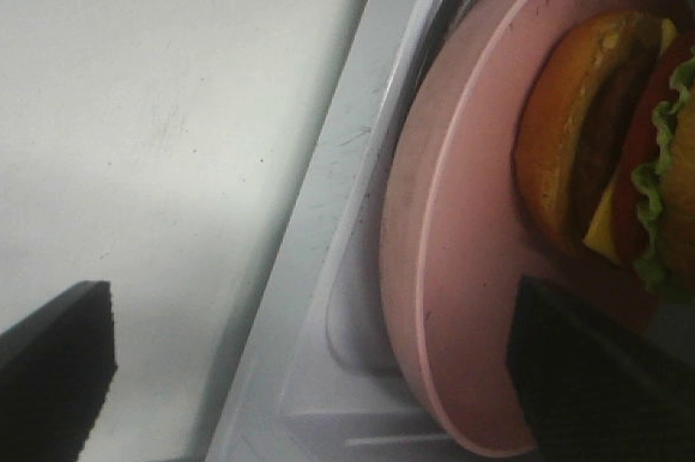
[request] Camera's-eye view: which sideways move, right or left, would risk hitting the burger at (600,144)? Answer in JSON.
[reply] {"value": "right"}
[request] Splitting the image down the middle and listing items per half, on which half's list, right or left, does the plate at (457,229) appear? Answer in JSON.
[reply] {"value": "right"}
